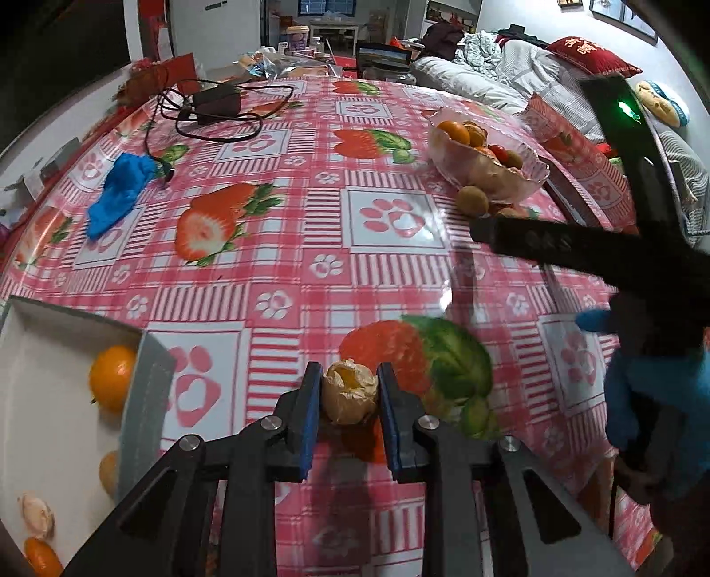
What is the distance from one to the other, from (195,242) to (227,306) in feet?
0.205

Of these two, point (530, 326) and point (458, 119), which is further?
point (458, 119)

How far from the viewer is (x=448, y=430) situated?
2.65 inches

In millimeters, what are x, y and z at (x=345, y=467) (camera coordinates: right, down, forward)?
(-1, 73, 105)

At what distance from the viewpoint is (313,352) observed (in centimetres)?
13.3

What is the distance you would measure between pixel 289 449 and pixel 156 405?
0.083m

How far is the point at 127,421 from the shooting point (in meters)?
0.075

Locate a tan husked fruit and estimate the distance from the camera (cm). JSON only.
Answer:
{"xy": [349, 397], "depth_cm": 9.5}

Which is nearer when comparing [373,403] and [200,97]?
[373,403]

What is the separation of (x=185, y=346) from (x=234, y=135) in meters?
0.255

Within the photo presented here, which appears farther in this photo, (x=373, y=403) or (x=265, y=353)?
(x=265, y=353)

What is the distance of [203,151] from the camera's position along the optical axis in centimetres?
23.3

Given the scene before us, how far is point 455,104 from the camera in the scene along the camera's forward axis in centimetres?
38.3

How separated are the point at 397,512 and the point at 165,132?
48.6 cm

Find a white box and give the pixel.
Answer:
(49,426)

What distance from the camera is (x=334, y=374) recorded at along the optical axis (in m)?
0.103

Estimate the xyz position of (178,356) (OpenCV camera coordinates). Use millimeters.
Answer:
(-92, 29, 125)

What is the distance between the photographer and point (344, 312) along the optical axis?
146 mm

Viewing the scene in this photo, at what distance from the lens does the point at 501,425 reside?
11.7cm
